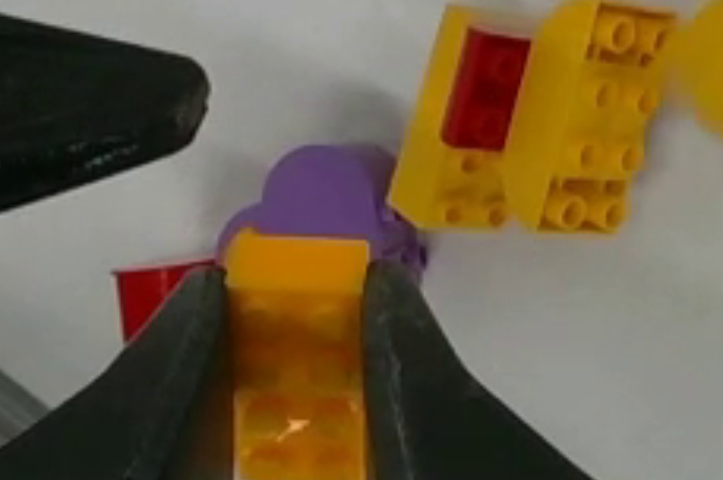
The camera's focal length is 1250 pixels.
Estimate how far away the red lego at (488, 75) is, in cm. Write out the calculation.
True span ≈ 3.0 cm
Opposite edges: (470, 145), (499, 35)
Span in pixels = √((499 - 470)² + (145 - 35)²) = 114 px
Depth = focal length × true span / span in pixels = 1250 × 3.0 / 114 = 32.9 cm
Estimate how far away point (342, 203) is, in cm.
37.9
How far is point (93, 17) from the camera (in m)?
0.488
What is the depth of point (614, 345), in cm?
36.8
